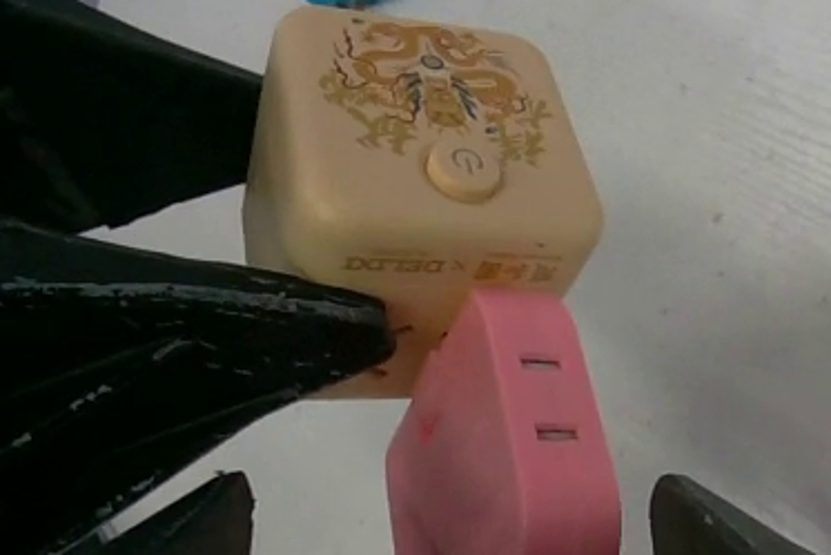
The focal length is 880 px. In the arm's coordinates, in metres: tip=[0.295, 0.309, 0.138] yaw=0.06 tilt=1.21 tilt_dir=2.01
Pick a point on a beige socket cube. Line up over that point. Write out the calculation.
Beige socket cube: at (419, 174)
Going straight down, the gripper lands at: (450, 496)
Offset right in the image ≈ 0.005 m (as if seen from straight overhead; perspective puts the point's pixel left of the landing spot)
Offset up in the image ≈ 0.053 m
Image right, in the arm's axes = (cos(yaw), sin(yaw)) = (cos(0.06), sin(0.06)) = (0.998, 0.060)
Image up, in the arm's axes = (-sin(yaw), cos(yaw)) = (-0.060, 0.998)
Move = offset right * image right + offset up * image up = 0.005 * (0.998, 0.060) + 0.053 * (-0.060, 0.998) = (0.002, 0.053) m
New position = tip + move = (0.295, 0.309) + (0.002, 0.053) = (0.297, 0.362) m
Distance to move = sqrt(0.002^2 + 0.053^2) = 0.053 m
Lined up to begin with (within 0.02 m)? 0.053 >= 0.02, so no
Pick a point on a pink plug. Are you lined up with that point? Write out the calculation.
Pink plug: at (502, 489)
Going straight down, the gripper lands at: (450, 496)
Offset right in the image ≈ 0.017 m
Offset up in the image ≈ 0.001 m
Image right, in the arm's axes = (cos(yaw), sin(yaw)) = (cos(0.06), sin(0.06)) = (0.998, 0.060)
Image up, in the arm's axes = (-sin(yaw), cos(yaw)) = (-0.060, 0.998)
Move = offset right * image right + offset up * image up = 0.017 * (0.998, 0.060) + 0.001 * (-0.060, 0.998) = (0.017, 0.002) m
New position = tip + move = (0.295, 0.309) + (0.017, 0.002) = (0.312, 0.311) m
Distance to move = sqrt(0.017^2 + 0.002^2) = 0.017 m
Lined up (within 0.02 m)? 0.017 < 0.02, so yes
